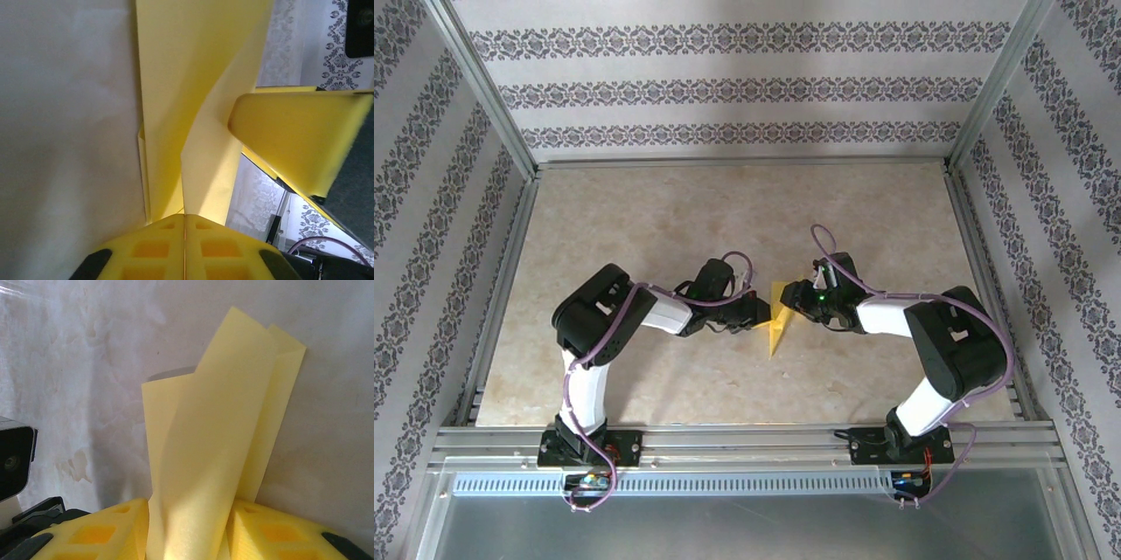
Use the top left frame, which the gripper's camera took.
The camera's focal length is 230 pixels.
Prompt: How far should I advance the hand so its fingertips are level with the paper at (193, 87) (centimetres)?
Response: 2.7 cm

